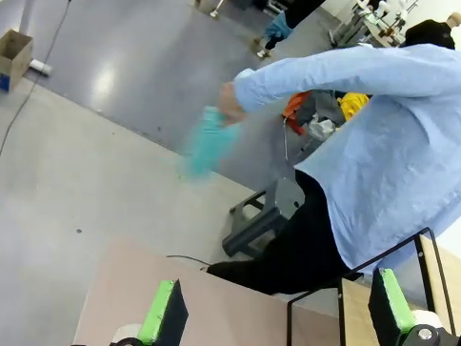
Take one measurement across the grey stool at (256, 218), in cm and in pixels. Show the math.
Actual span ≈ 51.3 cm
Edge pixels: (226, 253), (290, 180)
Span in the image = sqrt((290 - 226)^2 + (253 - 180)^2) = 97 px
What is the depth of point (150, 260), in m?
0.597
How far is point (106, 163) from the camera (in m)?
1.716
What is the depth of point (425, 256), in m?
0.468
